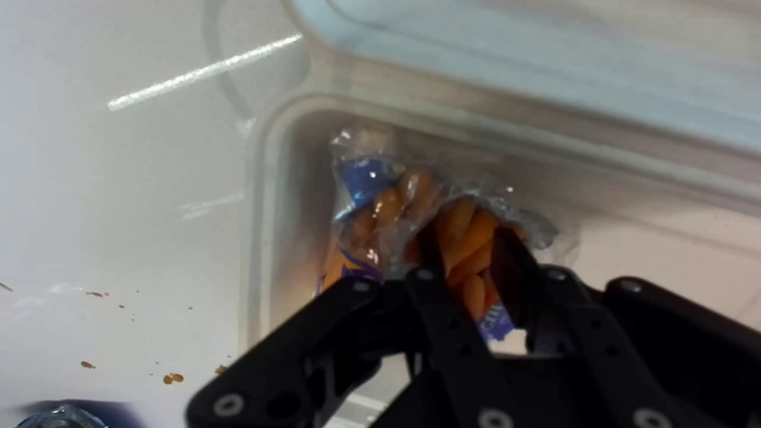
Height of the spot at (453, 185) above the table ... 1.7 centimeters.
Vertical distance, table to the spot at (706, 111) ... 0.0 centimeters.
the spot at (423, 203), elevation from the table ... 2.5 centimeters.
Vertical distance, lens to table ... 16.3 centimeters.
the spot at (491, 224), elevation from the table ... 1.8 centimeters.
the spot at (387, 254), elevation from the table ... 3.9 centimeters.
